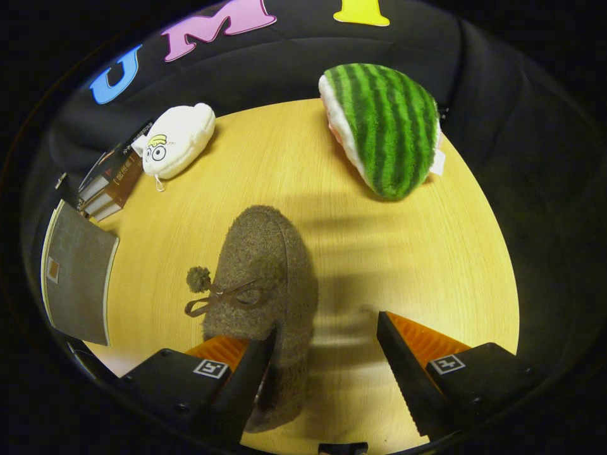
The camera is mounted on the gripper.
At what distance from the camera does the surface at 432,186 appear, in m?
I'd estimate 0.225 meters.
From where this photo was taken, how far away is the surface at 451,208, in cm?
Estimated at 20.2 centimeters.
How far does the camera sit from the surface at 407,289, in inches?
Roughly 6.7 inches from the viewpoint.
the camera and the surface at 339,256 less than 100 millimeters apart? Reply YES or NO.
NO.
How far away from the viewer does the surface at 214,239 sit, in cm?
Around 25.0 centimeters.
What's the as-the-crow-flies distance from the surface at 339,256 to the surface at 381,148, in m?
Somewhere around 0.136 meters.
